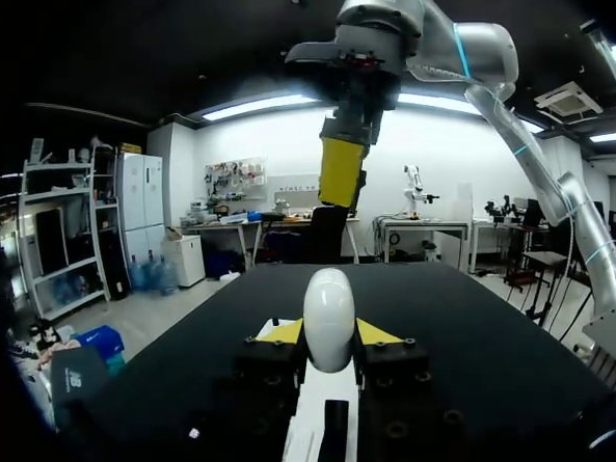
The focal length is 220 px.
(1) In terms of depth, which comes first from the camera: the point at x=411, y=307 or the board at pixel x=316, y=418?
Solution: board at pixel x=316, y=418
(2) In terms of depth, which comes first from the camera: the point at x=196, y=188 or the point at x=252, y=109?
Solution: point at x=252, y=109
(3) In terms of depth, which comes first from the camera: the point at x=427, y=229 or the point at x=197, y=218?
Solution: point at x=427, y=229
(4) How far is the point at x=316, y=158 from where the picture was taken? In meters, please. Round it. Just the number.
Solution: 3.1
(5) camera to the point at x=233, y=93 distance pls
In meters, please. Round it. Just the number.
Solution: 2.7
